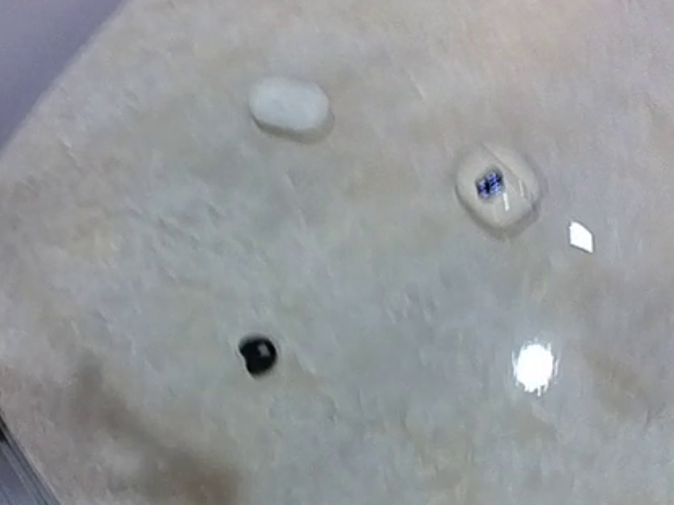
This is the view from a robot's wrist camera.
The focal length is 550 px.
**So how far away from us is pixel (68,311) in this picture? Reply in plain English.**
Looks like 16.7 inches.

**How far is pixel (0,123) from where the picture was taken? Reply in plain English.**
About 22.2 inches.

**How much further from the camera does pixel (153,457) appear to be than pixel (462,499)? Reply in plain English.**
by 2.5 inches

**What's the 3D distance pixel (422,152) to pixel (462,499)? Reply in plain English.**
That's roughly 9.0 inches.

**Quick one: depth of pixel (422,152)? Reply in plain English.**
14.9 inches from the camera.

